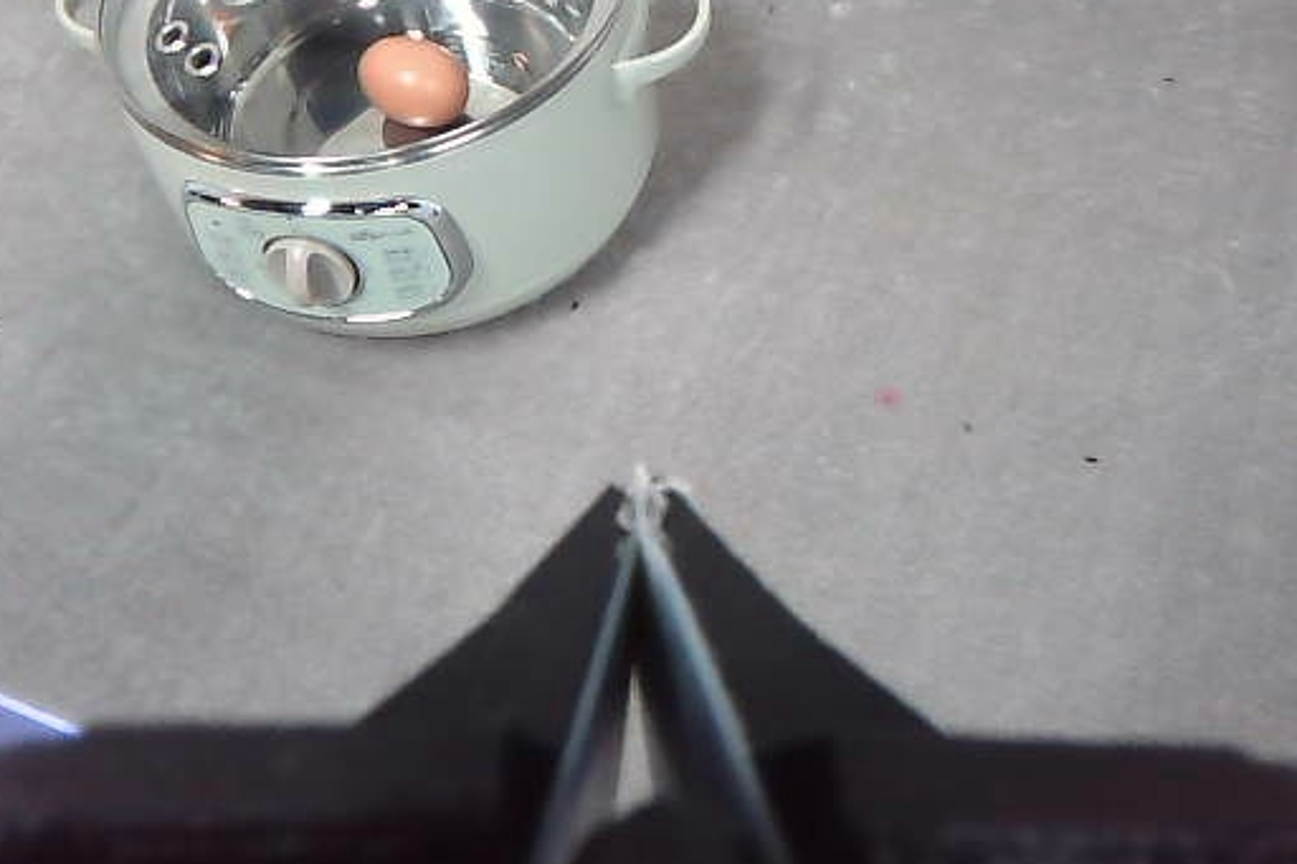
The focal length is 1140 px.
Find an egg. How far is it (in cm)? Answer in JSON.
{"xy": [414, 77], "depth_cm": 51.7}
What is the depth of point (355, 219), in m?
0.456
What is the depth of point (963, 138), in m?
0.601
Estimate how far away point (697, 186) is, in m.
0.597
